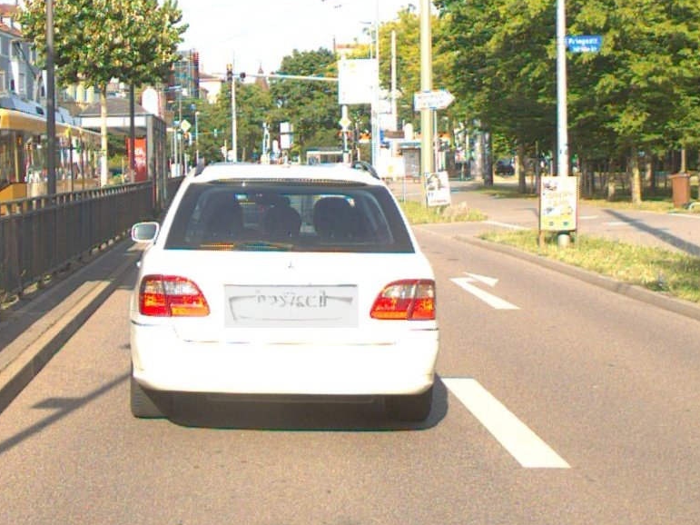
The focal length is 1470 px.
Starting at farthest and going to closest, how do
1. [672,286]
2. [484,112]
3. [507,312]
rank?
[484,112] → [672,286] → [507,312]

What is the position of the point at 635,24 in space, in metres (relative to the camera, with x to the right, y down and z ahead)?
(8.26, -6.59, 42.82)

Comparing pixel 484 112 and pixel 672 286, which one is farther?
pixel 484 112

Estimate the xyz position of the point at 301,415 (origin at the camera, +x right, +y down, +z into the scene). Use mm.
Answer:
(-291, 866, 8800)

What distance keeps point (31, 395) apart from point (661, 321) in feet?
23.4

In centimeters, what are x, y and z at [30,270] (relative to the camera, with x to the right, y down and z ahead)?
(-325, 8, 1474)

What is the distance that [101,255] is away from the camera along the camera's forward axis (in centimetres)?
2185

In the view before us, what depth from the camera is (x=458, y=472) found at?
7.46 meters

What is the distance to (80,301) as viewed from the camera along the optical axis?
1454cm

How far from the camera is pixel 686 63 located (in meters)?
42.1

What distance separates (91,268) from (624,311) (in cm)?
713

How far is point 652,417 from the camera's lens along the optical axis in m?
9.14

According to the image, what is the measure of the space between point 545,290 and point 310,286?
1010cm

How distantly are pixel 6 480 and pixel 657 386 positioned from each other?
5.00 metres

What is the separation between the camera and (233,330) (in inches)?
297

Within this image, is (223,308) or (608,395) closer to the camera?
(223,308)

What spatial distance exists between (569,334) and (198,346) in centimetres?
633

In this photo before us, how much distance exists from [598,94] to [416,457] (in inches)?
1471

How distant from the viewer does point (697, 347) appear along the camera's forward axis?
12.5 meters

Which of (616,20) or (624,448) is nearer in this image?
(624,448)

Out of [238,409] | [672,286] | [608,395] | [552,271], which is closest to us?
[238,409]

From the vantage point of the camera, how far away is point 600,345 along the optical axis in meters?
12.4

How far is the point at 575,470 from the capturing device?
7553mm
